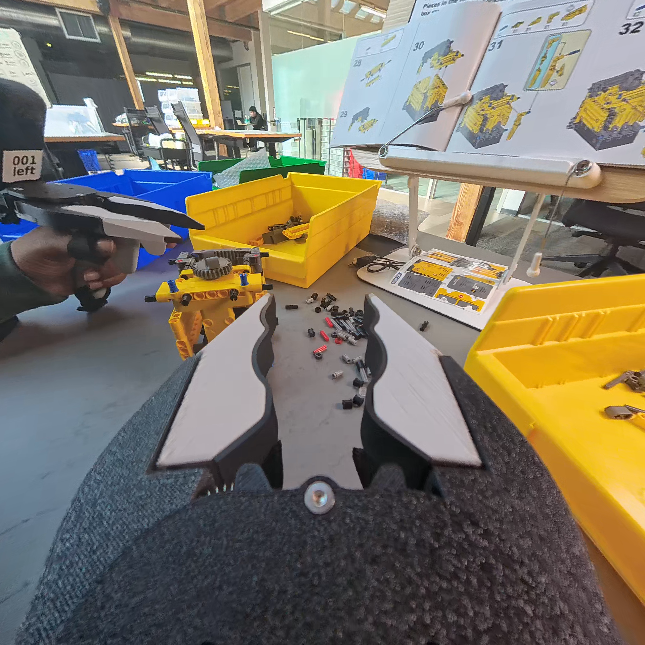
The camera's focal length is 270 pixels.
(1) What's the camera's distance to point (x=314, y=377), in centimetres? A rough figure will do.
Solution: It's about 26 cm away.
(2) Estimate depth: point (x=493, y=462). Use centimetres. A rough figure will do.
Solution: Roughly 6 cm.
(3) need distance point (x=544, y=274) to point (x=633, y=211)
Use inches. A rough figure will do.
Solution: Straight line: 80 in.
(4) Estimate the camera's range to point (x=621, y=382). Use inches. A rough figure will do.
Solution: It's roughly 10 in from the lens.
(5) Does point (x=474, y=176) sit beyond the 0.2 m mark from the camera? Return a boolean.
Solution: true
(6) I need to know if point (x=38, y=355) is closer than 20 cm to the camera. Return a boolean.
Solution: false
